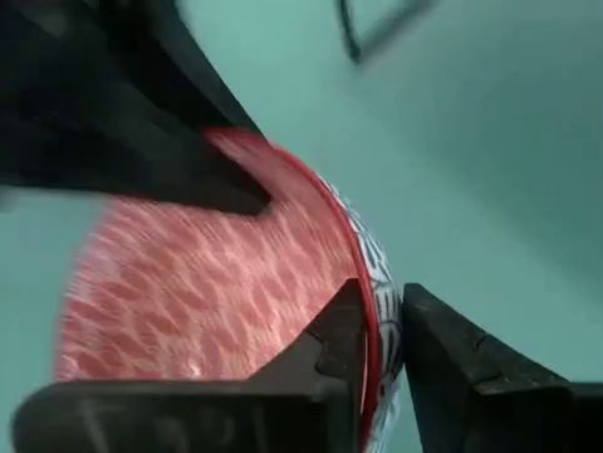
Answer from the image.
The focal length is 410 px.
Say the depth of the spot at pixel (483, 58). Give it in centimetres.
27.8 centimetres
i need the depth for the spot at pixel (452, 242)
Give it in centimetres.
23.7 centimetres
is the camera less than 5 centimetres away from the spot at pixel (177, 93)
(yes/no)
no
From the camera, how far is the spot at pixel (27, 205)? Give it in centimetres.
34.0 centimetres
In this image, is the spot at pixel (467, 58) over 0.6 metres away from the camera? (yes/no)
no
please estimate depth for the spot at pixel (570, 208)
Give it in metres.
0.224 metres
